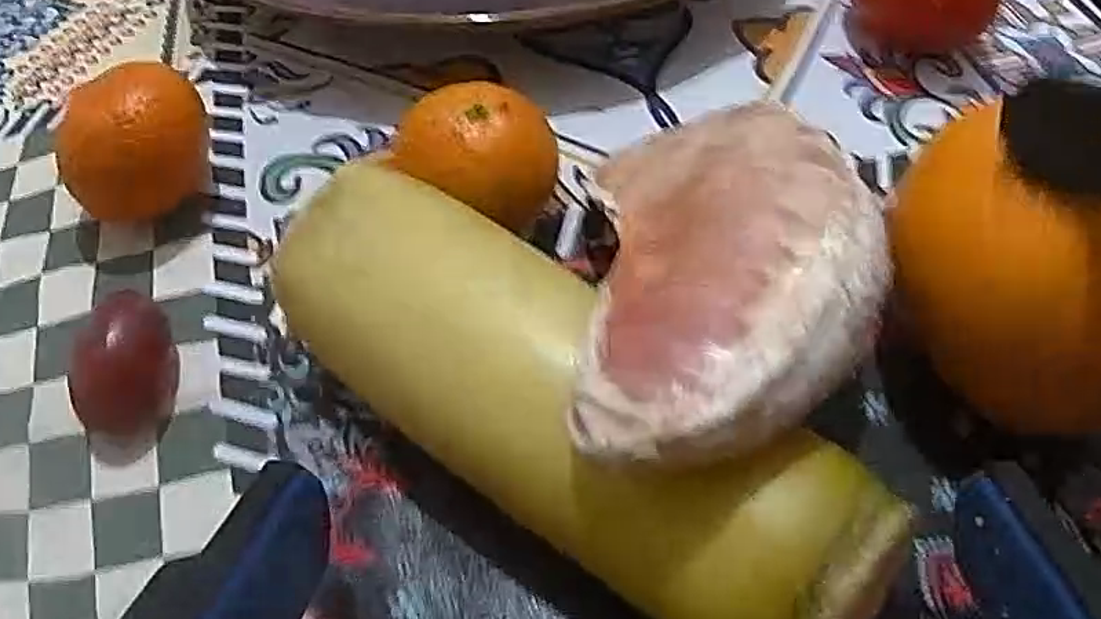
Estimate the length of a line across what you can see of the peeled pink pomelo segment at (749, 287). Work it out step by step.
Actual span ~ 4.0 cm
Opposite edges: (610, 272), (883, 302)
Apparent span = sqrt((883 - 610)**2 + (302 - 272)**2) = 275 px
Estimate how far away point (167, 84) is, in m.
0.161
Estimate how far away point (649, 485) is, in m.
0.107
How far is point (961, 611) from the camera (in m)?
0.129
